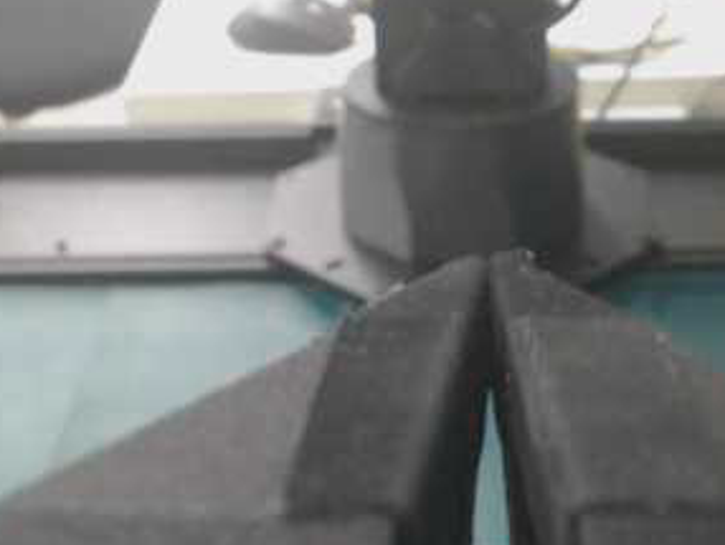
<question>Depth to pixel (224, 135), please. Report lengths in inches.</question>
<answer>Looks like 39.9 inches.</answer>
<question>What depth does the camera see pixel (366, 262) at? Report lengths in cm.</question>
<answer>I'd say 85.0 centimeters.</answer>
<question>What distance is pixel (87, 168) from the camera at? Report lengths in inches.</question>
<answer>Roughly 40.1 inches from the viewpoint.</answer>
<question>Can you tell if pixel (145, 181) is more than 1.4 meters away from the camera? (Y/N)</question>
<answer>N</answer>
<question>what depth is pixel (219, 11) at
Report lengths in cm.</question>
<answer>I'd estimate 147.8 centimeters.</answer>
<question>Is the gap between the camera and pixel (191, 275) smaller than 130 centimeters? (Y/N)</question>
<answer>Y</answer>
